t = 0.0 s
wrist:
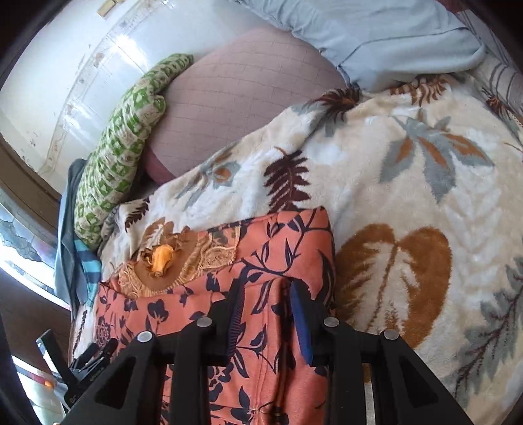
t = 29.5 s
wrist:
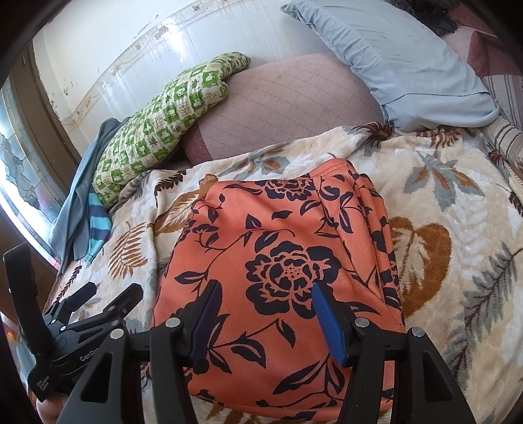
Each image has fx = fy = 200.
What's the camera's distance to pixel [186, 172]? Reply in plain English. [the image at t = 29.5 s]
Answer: The range from the camera to pixel [186, 172] is 454 millimeters.
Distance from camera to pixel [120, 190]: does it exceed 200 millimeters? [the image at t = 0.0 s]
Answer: yes
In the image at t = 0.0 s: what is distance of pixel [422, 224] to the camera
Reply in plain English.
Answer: The distance from the camera to pixel [422, 224] is 134 millimeters.
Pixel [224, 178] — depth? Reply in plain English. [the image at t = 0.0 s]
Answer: In camera coordinates, pixel [224, 178] has a depth of 313 millimeters.
